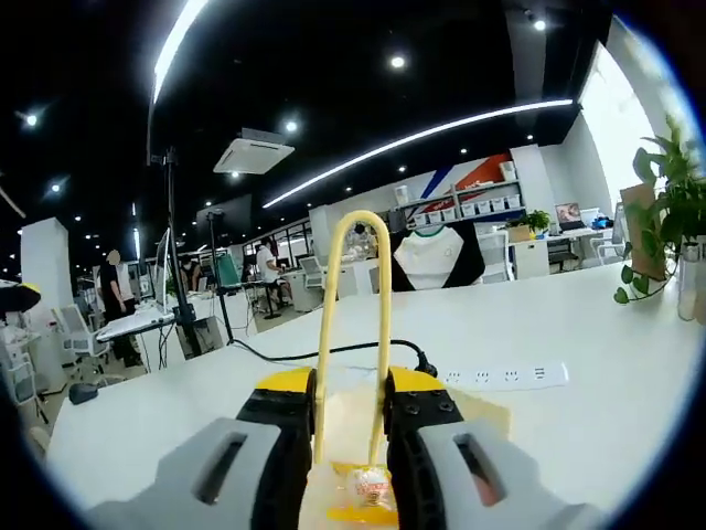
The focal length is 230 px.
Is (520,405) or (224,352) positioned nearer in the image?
(520,405)

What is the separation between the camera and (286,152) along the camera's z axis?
9.232ft

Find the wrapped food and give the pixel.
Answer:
(366, 486)

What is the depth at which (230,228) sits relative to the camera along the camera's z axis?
166.4 centimetres

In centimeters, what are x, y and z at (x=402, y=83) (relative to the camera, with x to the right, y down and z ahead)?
(63.0, -220.1, 215.3)

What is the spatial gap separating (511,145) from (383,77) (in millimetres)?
3102

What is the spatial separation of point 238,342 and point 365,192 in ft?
17.850

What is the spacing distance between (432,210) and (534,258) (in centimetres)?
305.0

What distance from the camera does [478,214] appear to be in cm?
387.7

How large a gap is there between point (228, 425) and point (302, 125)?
11.308ft

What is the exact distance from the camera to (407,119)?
9.809 feet

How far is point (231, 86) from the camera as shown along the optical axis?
1654 mm

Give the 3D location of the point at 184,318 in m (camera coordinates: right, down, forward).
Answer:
(-0.557, 0.185, 0.618)

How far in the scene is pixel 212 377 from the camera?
1.209 feet

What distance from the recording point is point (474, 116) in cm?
232.7

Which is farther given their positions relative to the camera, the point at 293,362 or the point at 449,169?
the point at 449,169

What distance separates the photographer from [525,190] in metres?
3.239

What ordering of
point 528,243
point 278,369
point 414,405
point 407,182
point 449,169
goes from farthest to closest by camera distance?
point 407,182 > point 449,169 > point 528,243 > point 278,369 > point 414,405
